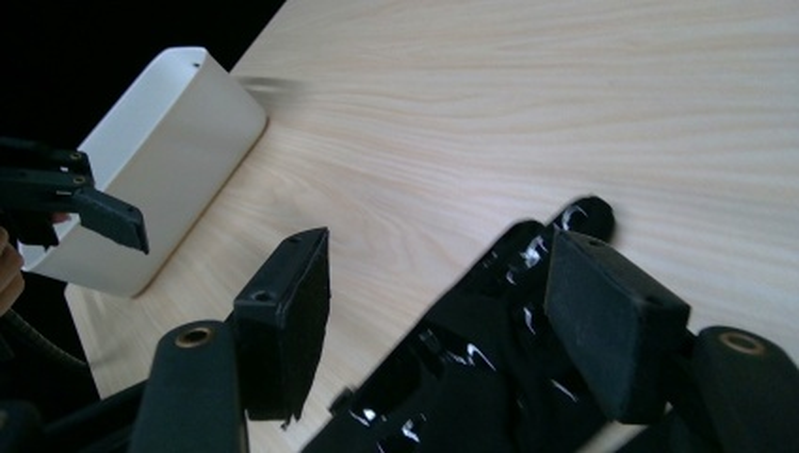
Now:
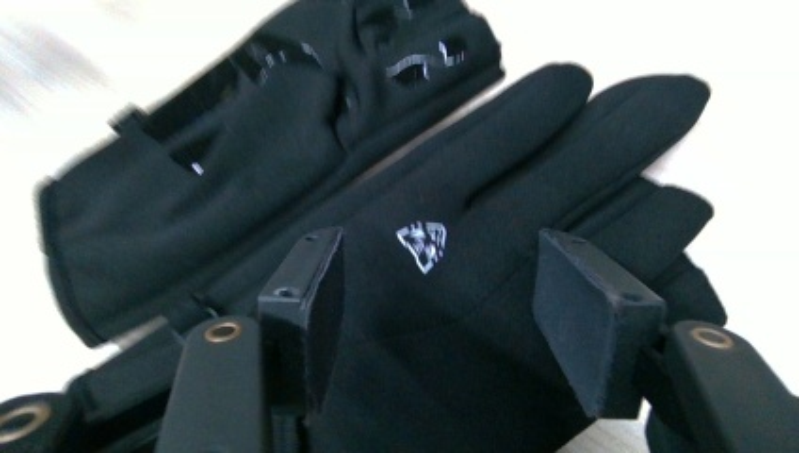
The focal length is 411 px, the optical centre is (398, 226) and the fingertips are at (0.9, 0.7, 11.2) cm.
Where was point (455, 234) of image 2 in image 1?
out of view
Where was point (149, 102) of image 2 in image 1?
[357, 383]
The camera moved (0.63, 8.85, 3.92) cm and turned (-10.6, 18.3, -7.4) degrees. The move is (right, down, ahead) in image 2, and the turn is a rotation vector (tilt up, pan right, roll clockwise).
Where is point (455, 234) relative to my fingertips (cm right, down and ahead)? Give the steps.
In image 1: out of view, so can't triangulate
Estimated depth ≈ 11.2 cm
Right of the camera = (x − centre x) × depth / focal length = (455 − 398) × 11.2 / 411 = 1.6 cm
Down from the camera = (y − centre y) × depth / focal length = (234 − 226) × 11.2 / 411 = 0.2 cm
Offset = (right, down, depth) − fingertips = (1.6, 0.2, 11.2) − (0.9, 0.7, 11.2) = (0.7, -0.5, 0.0) cm
Between the fingers? yes
